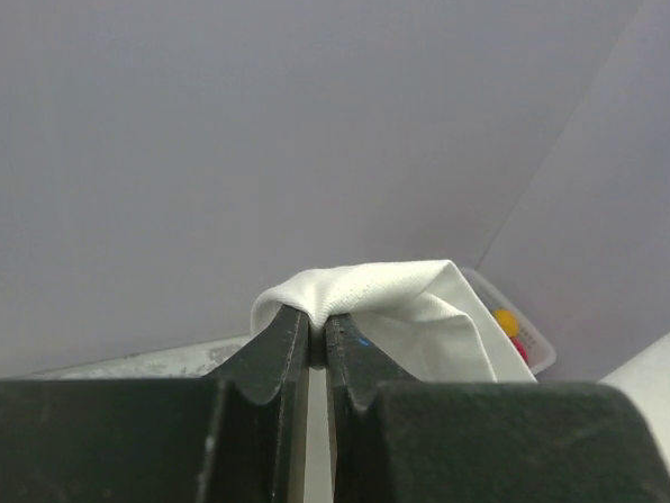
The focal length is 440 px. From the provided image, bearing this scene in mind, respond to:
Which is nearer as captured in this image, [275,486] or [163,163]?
[275,486]

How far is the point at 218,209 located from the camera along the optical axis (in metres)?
0.639

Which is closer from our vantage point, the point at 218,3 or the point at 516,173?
the point at 218,3

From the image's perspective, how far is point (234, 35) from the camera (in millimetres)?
492

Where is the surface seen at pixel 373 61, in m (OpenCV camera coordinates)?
(0.051, -0.252, 0.585)

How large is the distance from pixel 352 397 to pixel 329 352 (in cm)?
3.4

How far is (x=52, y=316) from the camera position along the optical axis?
640mm

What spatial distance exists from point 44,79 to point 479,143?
0.642 meters

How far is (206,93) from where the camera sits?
0.523 metres

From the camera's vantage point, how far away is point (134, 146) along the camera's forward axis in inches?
20.74

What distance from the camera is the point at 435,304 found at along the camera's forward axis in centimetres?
14.9

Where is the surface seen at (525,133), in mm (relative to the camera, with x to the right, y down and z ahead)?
(345, -214, 803)

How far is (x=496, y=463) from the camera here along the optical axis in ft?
0.100

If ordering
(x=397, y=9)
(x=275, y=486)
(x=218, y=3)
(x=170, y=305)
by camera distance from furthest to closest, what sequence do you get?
(x=170, y=305), (x=397, y=9), (x=218, y=3), (x=275, y=486)

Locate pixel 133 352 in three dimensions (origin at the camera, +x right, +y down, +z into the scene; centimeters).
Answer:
(-35.3, 17.7, 75.8)

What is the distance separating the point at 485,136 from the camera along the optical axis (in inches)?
30.20

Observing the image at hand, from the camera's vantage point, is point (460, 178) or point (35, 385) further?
point (460, 178)

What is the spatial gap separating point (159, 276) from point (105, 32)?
0.354 meters

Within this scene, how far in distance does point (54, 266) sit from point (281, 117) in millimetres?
370

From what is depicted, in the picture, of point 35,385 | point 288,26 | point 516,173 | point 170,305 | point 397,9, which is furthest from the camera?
point 516,173

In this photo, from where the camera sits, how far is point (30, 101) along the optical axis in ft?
1.476

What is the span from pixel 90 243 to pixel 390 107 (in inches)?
18.25

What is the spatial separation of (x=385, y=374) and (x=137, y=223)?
59.1cm
